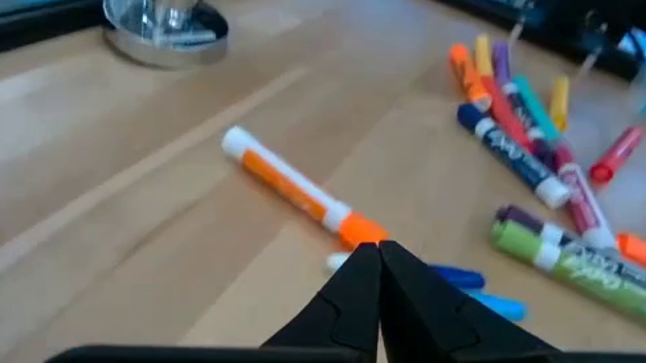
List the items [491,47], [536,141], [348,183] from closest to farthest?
[348,183], [536,141], [491,47]

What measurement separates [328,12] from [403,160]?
11.52 inches

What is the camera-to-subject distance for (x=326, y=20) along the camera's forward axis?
1.715 feet

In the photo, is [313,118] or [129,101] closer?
[129,101]

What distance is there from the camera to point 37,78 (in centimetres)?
30.4

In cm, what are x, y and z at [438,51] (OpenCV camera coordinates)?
(14.6, -16.4, 54.0)

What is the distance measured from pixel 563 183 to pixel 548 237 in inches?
3.55

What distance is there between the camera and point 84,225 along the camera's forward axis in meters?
0.222

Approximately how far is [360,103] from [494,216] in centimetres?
15.2

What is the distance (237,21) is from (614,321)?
0.422 metres

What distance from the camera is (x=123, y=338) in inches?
7.24

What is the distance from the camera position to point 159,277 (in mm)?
210

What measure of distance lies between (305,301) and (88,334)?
0.099 metres

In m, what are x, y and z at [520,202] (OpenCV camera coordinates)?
(0.156, 0.016, 0.336)

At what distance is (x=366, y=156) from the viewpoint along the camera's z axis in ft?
1.082

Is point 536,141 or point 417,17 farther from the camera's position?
point 417,17

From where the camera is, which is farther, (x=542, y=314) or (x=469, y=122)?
(x=469, y=122)

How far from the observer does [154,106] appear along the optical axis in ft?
1.025

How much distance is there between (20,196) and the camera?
0.740 ft

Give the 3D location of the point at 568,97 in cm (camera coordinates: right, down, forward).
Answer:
(30.7, -10.5, 53.2)

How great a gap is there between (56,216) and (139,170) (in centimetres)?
5.4

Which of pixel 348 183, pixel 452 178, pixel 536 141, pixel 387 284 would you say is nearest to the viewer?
pixel 387 284

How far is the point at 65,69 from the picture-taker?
321 mm
